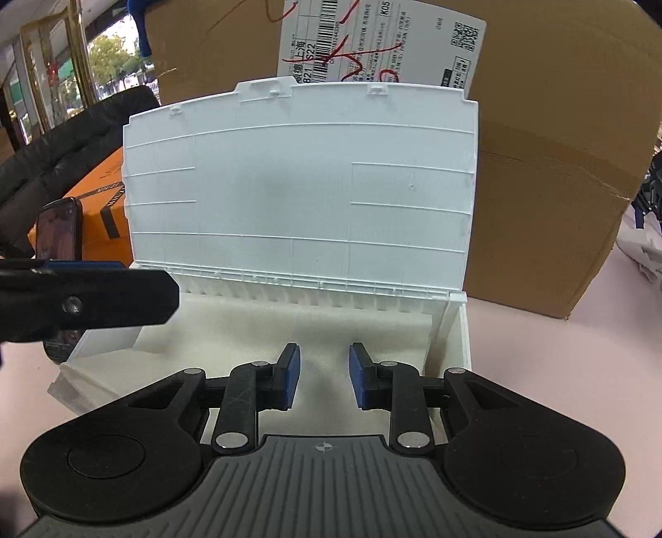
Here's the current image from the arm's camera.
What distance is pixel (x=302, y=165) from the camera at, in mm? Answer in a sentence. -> Pixel (x=302, y=165) appears at a camera distance of 143 mm.
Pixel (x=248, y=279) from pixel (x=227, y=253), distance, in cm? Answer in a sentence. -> The direct distance between pixel (x=248, y=279) and pixel (x=227, y=253) works out to 2.0 cm.
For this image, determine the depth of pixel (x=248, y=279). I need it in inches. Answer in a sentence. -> The camera is separated from pixel (x=248, y=279) by 6.6 in.
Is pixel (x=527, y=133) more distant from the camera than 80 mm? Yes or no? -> yes
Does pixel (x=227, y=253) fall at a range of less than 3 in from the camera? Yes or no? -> no
